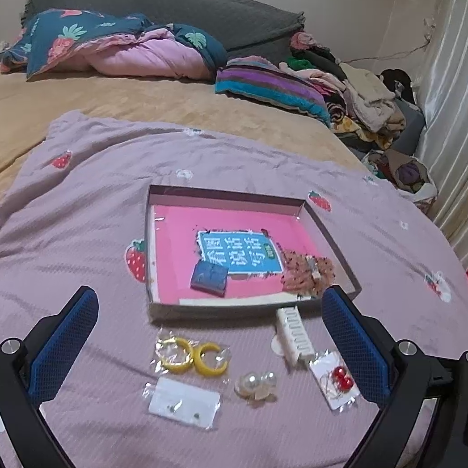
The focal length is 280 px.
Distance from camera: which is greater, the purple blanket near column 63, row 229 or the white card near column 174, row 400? Farther: the purple blanket
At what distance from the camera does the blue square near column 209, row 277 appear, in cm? About 33.5 centimeters.
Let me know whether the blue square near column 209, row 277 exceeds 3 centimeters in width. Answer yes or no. yes
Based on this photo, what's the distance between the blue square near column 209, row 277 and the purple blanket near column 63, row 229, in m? ~0.219 meters
